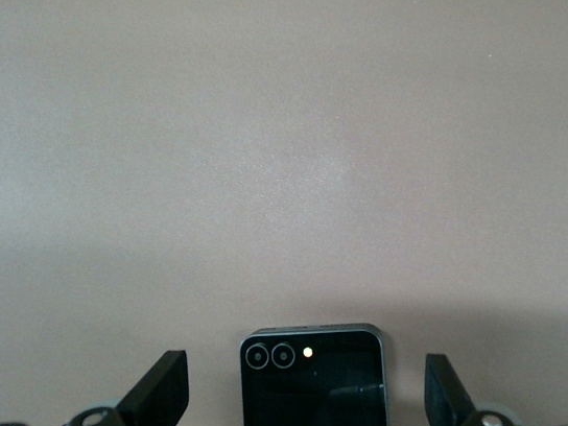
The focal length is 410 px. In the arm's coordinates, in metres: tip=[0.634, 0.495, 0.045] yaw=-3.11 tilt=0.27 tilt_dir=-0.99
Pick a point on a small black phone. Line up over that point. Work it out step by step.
Small black phone: at (314, 392)
Going straight down, the gripper lands at: (324, 345)
Error right in the image ~ -0.006 m
Error up in the image ~ -0.023 m
Image right, in the arm's axes = (cos(yaw), sin(yaw)) = (cos(-3.11), sin(-3.11)) = (-1.000, -0.032)
Image up, in the arm's axes = (-sin(yaw), cos(yaw)) = (0.032, -1.000)
Move = error right * image right + error up * image up = -0.006 * (-1.000, -0.032) + (-0.023) * (0.032, -1.000) = (0.005, 0.023) m
Target = tip + move = (0.634, 0.495) + (0.005, 0.023) = (0.639, 0.518) m
Length of the move = sqrt(0.005**2 + 0.023**2) = 0.024 m
Lined up already (within 0.02 m)? 0.024 >= 0.02, so no
